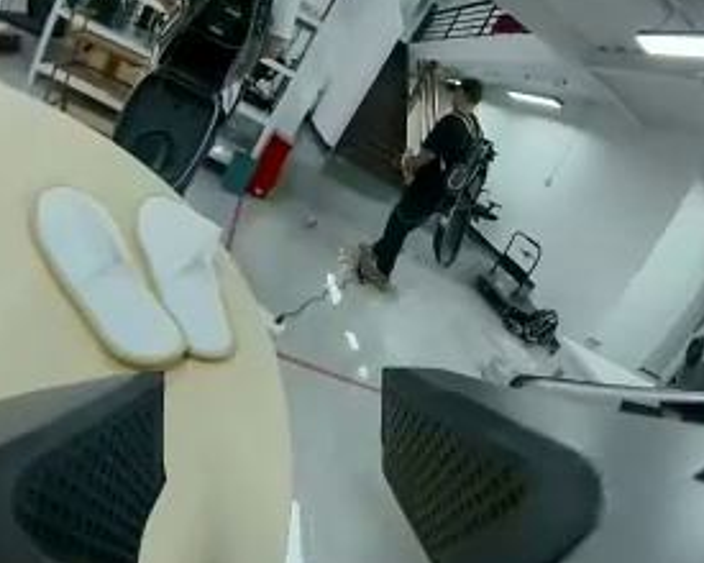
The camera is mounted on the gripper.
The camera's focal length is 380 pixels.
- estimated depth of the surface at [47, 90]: 7 ft
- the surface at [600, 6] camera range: 8 ft
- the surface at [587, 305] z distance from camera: 14 ft
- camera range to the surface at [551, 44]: 11 ft
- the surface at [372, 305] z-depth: 9 ft
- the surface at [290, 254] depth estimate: 8 ft
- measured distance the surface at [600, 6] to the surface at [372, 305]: 10 ft
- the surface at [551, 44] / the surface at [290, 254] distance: 11 ft
